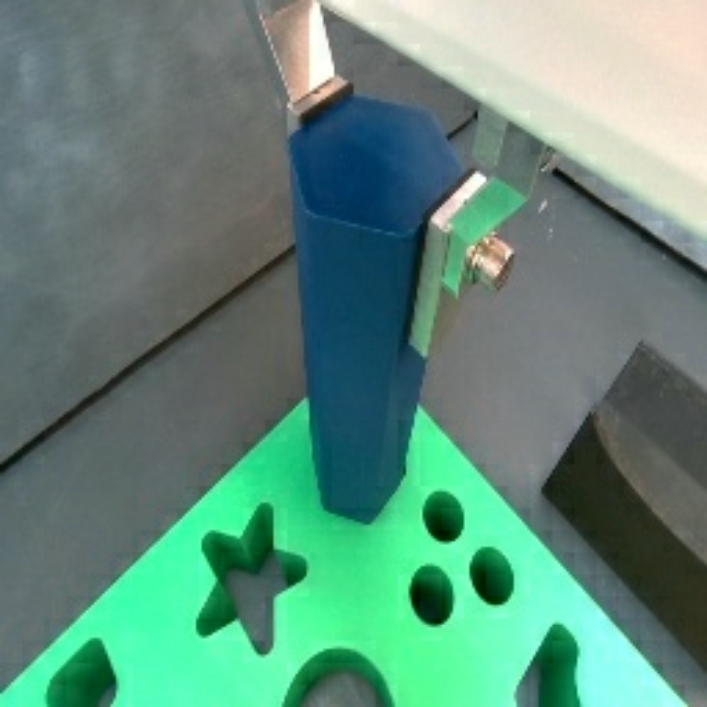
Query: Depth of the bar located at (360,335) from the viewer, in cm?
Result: About 13.4 centimeters.
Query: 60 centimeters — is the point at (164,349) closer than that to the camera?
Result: Yes.
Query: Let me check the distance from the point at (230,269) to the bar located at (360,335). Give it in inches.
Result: 10.1 inches
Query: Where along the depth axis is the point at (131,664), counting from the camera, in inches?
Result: 7.8 inches.
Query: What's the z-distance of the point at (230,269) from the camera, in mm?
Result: That's 365 millimeters.
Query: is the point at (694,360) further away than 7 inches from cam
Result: Yes.
